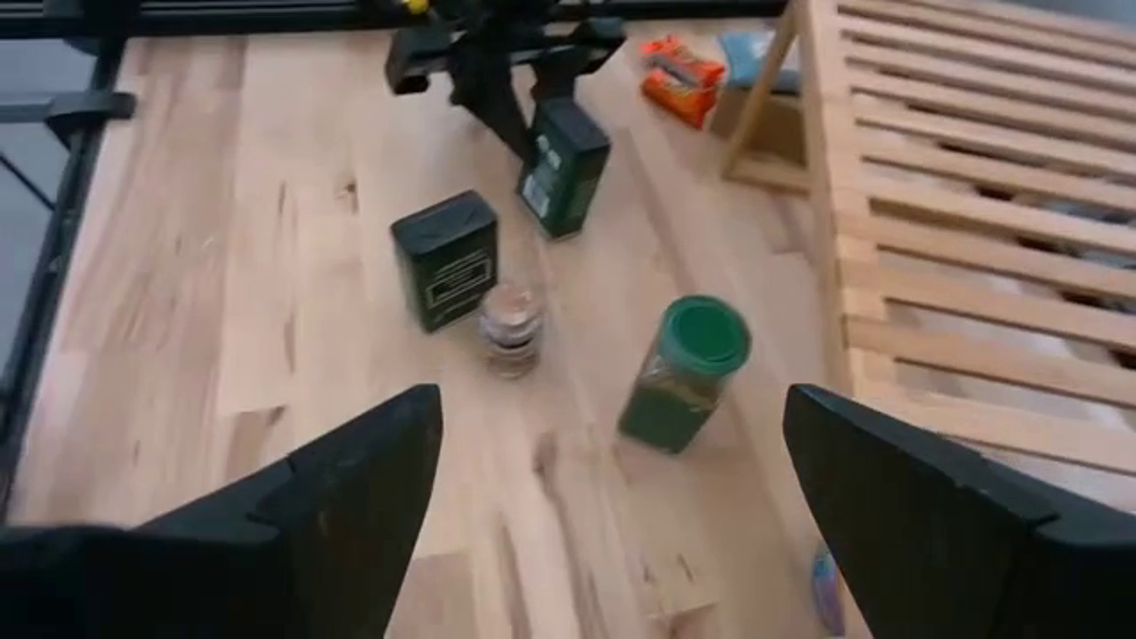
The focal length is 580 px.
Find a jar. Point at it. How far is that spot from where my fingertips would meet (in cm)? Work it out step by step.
Where the fingertips would meet: pixel (620, 418), depth ≈ 10.9 cm
Jar: pixel (700, 347), depth ≈ 27.6 cm
Ahead = object depth − fingertip depth = 27.6 − 10.9 = 16.7 cm
Right of the fingertips ≈ 5.4 cm
Down from the fingertips ≈ -0.5 cm
Distance = √(ahead² + right² + down²) = √(16.7² + 5.4² + (-0.5)²) = 17.6 cm
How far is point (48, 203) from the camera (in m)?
0.407
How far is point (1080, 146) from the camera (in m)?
0.285
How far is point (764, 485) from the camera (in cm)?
35.1
